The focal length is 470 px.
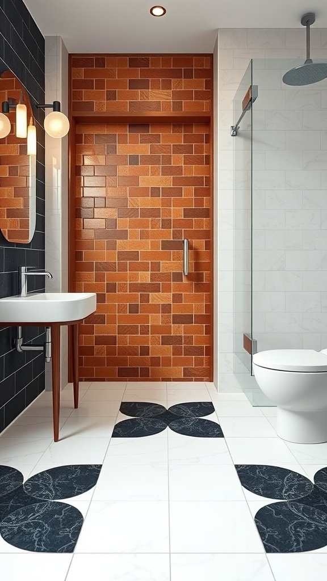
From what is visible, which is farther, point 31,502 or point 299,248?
point 299,248

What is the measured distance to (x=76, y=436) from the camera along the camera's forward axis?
2.60m

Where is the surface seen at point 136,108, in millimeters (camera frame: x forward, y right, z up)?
(3781, -218, 1475)

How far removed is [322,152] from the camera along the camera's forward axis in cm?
283

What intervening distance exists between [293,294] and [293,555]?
65.9 inches

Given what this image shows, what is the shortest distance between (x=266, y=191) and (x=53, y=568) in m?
2.28

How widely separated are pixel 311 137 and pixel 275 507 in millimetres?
2091

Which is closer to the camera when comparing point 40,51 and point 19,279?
point 19,279

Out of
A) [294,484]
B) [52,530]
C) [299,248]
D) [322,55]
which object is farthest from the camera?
[322,55]

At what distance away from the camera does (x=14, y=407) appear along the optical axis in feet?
9.32

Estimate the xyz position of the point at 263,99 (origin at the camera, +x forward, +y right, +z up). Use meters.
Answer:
(2.84, 0.61, 1.16)

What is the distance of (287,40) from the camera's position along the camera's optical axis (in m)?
3.42

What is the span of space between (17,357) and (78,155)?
1831 millimetres

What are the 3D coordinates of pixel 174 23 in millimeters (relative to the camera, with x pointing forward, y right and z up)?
(3314, 78, 1892)

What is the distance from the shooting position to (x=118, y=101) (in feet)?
12.4

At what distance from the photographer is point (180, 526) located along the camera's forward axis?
1.69m

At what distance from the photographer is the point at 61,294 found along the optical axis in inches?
121

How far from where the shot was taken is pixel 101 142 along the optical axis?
12.7 ft

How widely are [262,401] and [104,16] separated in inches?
111

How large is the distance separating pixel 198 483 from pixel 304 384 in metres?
0.76

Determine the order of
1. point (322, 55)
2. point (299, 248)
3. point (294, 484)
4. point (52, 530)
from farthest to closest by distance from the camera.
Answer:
point (322, 55)
point (299, 248)
point (294, 484)
point (52, 530)

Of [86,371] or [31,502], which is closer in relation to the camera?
[31,502]

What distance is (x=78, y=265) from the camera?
12.8 ft
